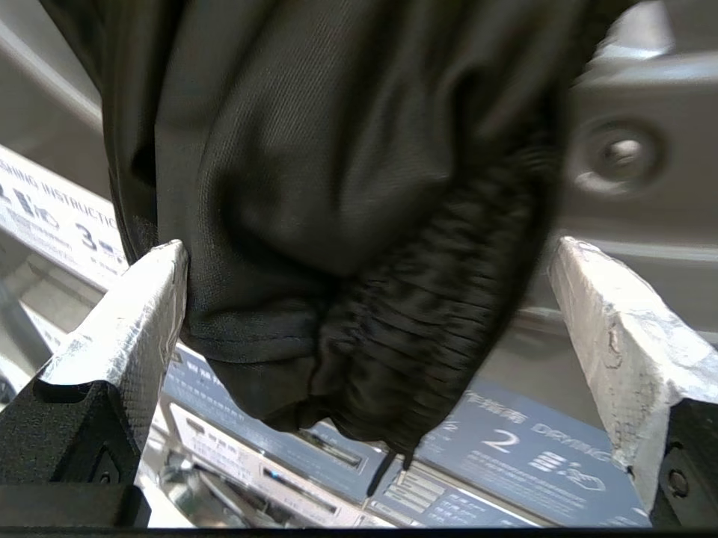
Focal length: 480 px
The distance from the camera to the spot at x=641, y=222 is 150 millimetres.
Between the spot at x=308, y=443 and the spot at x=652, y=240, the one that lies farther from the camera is the spot at x=308, y=443.
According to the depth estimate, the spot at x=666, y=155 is 136 millimetres from the camera.
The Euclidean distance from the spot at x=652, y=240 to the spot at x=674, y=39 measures 57 millimetres.
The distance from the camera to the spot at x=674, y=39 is 121 millimetres.
